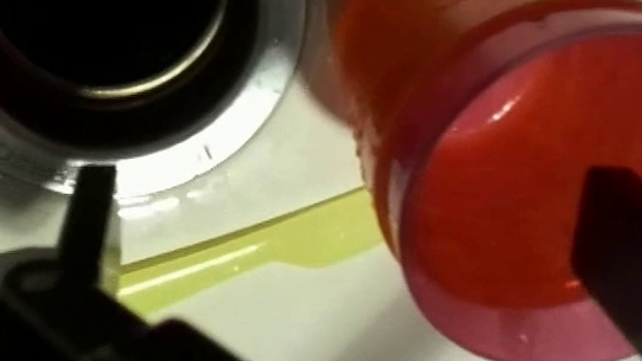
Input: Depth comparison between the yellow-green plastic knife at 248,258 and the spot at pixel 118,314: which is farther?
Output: The yellow-green plastic knife at 248,258 is further.
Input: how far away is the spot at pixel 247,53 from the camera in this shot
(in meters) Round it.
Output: Roughly 0.26 m.
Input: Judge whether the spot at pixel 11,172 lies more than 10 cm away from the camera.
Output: Yes
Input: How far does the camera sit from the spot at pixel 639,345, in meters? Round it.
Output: 0.15 m.
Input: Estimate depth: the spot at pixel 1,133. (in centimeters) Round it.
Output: Around 25 cm.
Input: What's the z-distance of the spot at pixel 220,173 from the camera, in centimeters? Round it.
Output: Maybe 27 cm.
